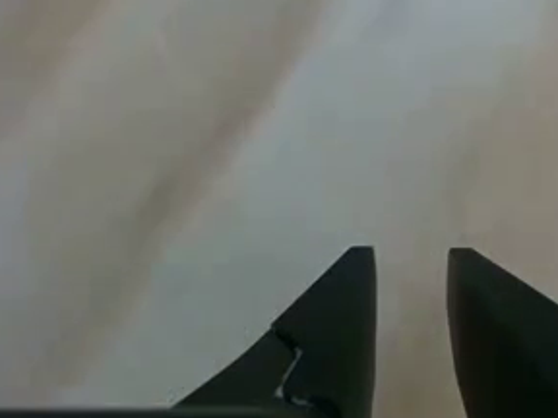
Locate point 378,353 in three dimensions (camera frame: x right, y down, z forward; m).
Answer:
(0.020, 0.028, 0.123)

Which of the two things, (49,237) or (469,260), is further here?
(49,237)

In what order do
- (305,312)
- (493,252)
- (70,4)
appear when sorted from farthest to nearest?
(70,4) → (493,252) → (305,312)

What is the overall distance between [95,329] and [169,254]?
19 mm

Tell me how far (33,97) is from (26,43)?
0.55 inches

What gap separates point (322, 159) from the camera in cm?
13.5

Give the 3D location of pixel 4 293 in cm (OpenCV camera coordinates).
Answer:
(-5.2, 1.6, 13.0)

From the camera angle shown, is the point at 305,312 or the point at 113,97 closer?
the point at 305,312

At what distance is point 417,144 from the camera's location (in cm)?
13.6

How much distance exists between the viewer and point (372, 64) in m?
0.142

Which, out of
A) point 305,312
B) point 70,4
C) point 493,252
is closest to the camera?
point 305,312

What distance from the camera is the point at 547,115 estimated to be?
136mm

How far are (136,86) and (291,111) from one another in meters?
0.034

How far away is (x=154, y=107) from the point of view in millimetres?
141

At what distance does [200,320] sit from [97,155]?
0.136 feet

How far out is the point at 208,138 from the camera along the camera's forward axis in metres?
0.138

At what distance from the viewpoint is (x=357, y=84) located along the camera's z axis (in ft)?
0.461

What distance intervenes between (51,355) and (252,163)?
5.3 centimetres

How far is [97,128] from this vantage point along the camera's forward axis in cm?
14.0

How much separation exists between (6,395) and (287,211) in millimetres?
62

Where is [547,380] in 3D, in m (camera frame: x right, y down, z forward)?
(0.029, 0.018, 0.065)

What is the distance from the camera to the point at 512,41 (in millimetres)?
142

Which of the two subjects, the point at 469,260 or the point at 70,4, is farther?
the point at 70,4
